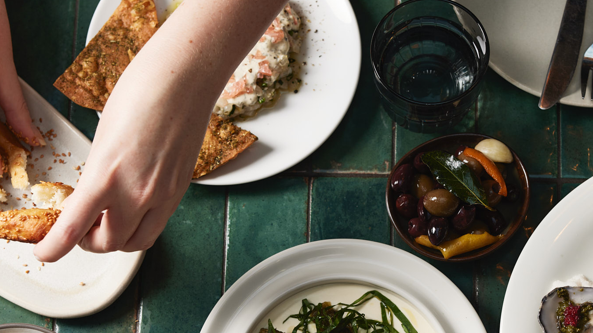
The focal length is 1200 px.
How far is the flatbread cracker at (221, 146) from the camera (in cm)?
105.4
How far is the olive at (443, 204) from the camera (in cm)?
102.7
